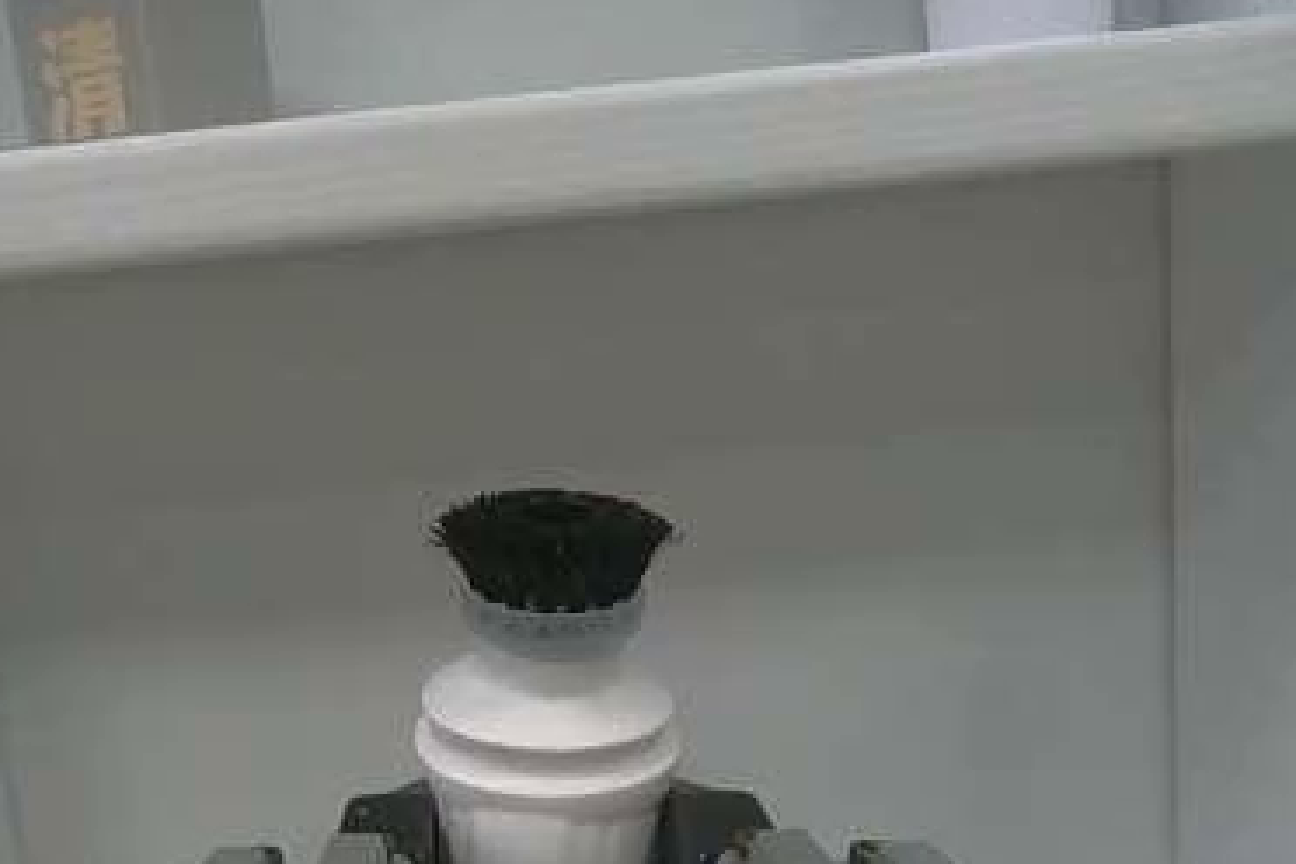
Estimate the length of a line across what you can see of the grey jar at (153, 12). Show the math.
Actual span ≈ 4.3 cm
Edge pixels: (12, 28), (257, 1)
Span in pixels = √((257 − 12)² + (28 − 1)²) = 246 px
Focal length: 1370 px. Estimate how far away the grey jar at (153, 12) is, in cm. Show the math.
Distance = focal length × actual span ÷ span in pixels = 1370 × 4.3 ÷ 246 = 23.9 cm
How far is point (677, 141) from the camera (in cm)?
19.7
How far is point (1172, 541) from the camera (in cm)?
29.3
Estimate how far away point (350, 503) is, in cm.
29.2
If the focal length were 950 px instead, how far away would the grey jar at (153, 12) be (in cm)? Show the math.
Distance = focal length × actual span ÷ span in pixels = 950 × 4.3 ÷ 246 = 16.6 cm
